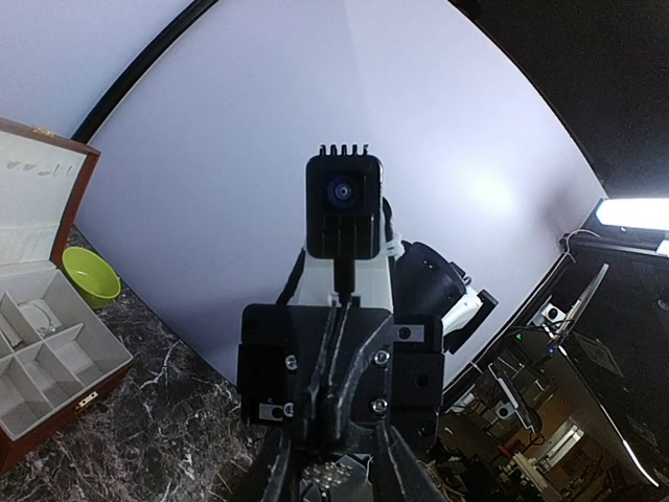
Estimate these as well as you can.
**Question:** How far do I shift left or right to line up with the box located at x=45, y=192? A rough figure will do. Say it as you would aloud.
**Answer:** Left three hundred forty-one millimetres

**Question:** Determine if the end effector, advanced 500 millimetres along its pointing direction, would still be short of the box.
**Answer:** No

